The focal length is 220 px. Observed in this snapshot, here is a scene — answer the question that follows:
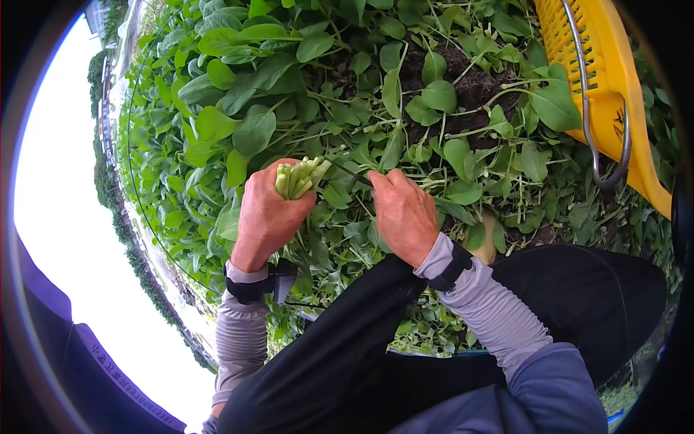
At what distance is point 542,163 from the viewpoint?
0.261 m

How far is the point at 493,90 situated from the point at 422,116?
131mm

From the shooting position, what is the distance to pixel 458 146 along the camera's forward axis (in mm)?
308

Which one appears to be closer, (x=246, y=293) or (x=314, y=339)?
(x=314, y=339)

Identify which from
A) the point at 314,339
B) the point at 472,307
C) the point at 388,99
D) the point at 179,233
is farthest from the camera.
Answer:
the point at 179,233

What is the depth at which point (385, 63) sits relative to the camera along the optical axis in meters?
0.290

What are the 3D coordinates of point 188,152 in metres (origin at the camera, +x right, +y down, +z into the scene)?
(-0.268, -0.106, 0.281)

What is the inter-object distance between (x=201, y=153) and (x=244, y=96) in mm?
122

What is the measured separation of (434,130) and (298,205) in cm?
24.9

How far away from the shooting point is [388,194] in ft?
0.923

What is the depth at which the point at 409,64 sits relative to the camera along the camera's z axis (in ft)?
0.914

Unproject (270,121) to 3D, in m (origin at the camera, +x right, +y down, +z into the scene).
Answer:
(-0.123, -0.144, 0.299)

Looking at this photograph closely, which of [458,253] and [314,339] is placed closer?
[314,339]

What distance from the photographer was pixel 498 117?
224mm

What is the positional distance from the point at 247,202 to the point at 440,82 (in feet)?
1.052

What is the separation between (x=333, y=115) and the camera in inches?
15.22

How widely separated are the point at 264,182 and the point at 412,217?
0.185 meters

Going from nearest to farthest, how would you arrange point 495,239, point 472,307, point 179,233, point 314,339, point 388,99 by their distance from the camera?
point 314,339
point 472,307
point 388,99
point 495,239
point 179,233

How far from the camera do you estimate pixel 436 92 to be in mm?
274

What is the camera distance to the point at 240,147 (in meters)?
0.312

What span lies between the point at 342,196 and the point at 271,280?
0.753 ft

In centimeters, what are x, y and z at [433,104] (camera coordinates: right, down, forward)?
(12.2, -16.7, 28.2)

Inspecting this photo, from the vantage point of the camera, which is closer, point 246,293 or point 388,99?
point 246,293
